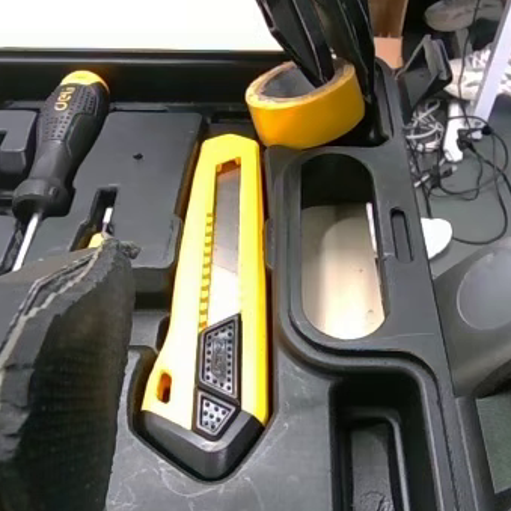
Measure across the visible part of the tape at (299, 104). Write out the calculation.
Real size: about 4.2 cm
Opposite edges: (254, 120), (358, 85)
Size in pixels = sqrt((358 - 254)^2 + (120 - 85)^2) = 110 px
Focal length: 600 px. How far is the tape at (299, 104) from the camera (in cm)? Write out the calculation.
Depth = focal length * real size / size in pixels = 600 * 4.2 / 110 = 22.9 cm
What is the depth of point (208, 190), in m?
0.218
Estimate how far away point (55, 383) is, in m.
0.064
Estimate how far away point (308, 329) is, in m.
0.171
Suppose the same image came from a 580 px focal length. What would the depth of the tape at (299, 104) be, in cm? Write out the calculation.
Depth = focal length * real size / size in pixels = 580 * 4.2 / 110 = 22.1 cm
